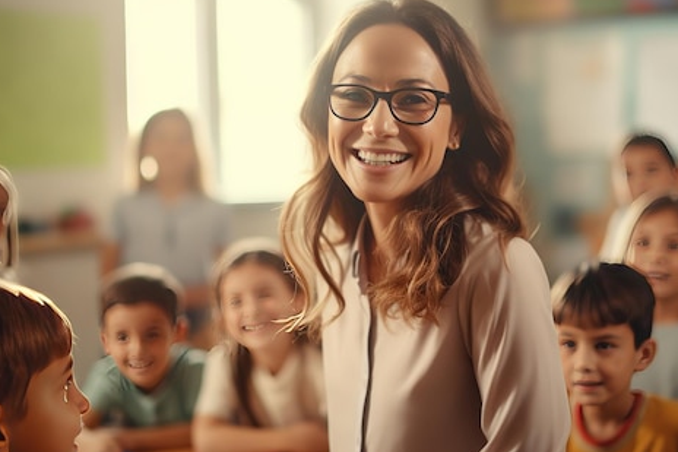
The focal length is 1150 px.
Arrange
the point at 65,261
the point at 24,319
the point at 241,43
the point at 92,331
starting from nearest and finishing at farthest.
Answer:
the point at 24,319 < the point at 92,331 < the point at 65,261 < the point at 241,43

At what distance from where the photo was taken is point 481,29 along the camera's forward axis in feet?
20.2

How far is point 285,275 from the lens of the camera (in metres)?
1.25

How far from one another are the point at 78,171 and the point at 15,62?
553mm

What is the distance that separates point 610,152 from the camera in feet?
19.4

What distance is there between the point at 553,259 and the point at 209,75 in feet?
6.91

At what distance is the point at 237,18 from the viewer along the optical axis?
180 inches

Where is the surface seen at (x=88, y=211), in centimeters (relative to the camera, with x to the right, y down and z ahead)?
(-78, -5, 362)

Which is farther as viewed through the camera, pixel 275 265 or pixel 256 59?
pixel 256 59

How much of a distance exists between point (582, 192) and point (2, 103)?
3.63m

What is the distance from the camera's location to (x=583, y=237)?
5.73 meters

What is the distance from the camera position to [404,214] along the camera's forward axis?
104 cm

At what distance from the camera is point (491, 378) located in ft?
3.21

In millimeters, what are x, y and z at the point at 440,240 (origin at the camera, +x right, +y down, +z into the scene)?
(89, 13, 1005)

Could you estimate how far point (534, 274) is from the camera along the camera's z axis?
100 centimetres

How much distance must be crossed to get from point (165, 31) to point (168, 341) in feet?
9.84

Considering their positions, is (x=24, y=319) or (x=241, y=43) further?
(x=241, y=43)

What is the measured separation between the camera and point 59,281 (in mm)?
3313

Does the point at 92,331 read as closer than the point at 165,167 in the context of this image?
Yes

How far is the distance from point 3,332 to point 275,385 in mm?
842

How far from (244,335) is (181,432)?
450 mm

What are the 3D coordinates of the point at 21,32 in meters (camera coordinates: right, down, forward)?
(-0.84, -0.51, 3.05)

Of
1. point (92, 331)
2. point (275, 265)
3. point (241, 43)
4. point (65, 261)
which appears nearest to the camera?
point (275, 265)
